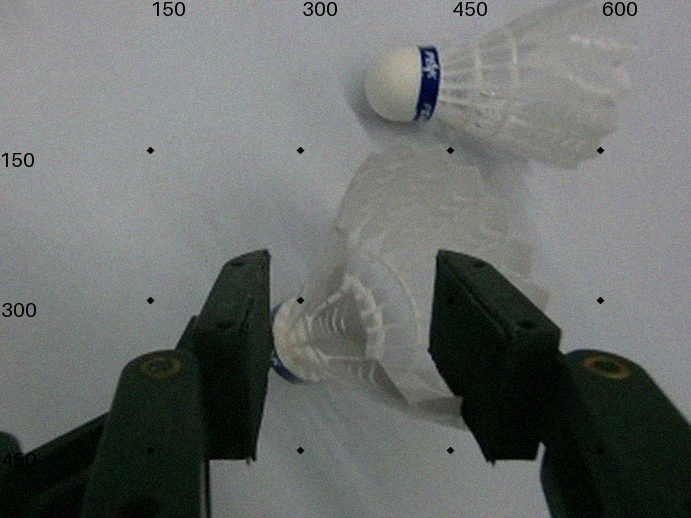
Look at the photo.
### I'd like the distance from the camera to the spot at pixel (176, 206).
14.9 centimetres

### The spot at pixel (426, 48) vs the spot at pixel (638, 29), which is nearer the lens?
the spot at pixel (426, 48)

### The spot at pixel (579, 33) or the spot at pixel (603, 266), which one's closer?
the spot at pixel (579, 33)

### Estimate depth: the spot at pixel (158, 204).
14.7 centimetres

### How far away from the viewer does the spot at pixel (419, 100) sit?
16.4 centimetres

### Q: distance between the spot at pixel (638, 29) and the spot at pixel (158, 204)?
25.0 centimetres

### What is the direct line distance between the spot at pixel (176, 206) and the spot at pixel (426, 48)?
10.2 centimetres

